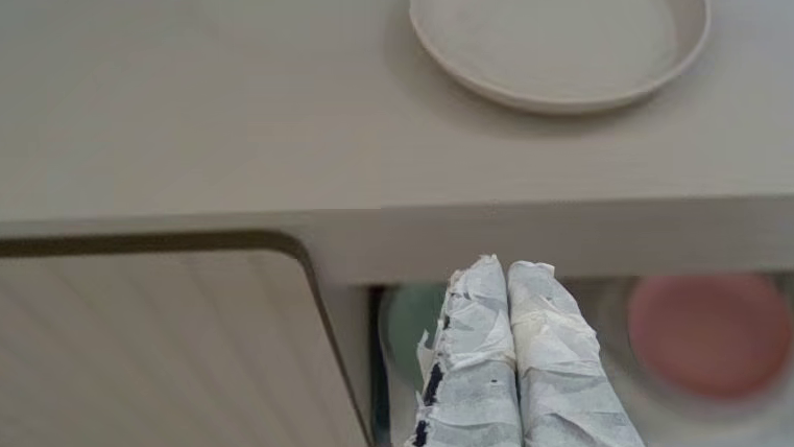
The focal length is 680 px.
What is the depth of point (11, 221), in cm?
40.0
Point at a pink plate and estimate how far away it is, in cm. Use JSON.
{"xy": [710, 321], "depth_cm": 82.9}
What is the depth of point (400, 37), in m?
0.470
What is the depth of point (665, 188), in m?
0.402
